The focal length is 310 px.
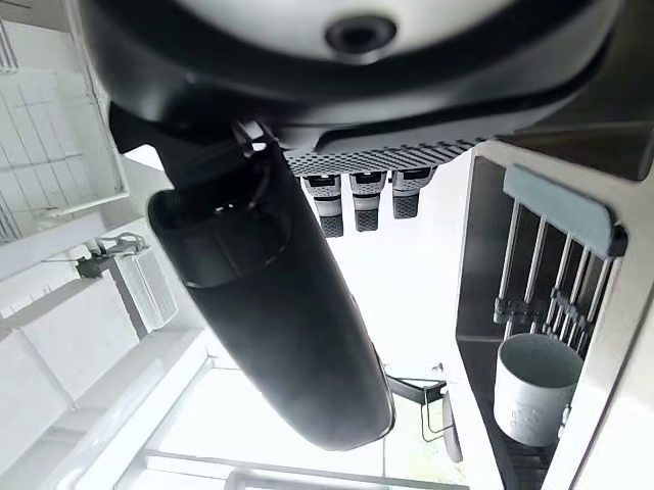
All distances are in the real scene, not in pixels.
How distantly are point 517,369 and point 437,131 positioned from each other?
35.8 cm

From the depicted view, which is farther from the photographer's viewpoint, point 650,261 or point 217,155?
point 650,261

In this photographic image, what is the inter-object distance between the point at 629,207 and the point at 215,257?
8.21 inches

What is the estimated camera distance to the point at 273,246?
6.4 cm

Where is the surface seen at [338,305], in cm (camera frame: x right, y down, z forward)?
(0.3, 1.3, 7.6)

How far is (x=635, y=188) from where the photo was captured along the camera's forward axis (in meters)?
0.156

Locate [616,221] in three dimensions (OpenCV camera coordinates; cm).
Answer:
(16.2, -1.8, 17.0)

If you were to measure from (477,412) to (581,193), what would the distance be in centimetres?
37.8

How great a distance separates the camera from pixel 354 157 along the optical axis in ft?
0.344

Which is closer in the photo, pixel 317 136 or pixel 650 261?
pixel 317 136

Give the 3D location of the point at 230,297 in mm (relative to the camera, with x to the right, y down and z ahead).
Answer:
(-20, 9, 66)

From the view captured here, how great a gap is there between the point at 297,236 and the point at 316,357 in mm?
31

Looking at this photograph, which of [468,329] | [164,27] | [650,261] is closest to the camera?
[164,27]

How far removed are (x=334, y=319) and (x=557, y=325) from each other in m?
0.416

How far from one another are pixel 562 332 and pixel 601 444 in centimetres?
21.4

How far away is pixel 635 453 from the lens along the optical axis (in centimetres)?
15.5

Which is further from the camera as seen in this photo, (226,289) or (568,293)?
(568,293)

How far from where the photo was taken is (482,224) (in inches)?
19.65

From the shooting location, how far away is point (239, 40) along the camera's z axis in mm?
44

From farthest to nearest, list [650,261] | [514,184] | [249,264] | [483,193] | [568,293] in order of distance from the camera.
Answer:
[483,193] → [568,293] → [514,184] → [650,261] → [249,264]

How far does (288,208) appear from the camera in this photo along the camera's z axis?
6.4cm

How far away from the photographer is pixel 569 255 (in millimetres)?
361

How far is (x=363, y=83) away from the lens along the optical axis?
2.03 inches
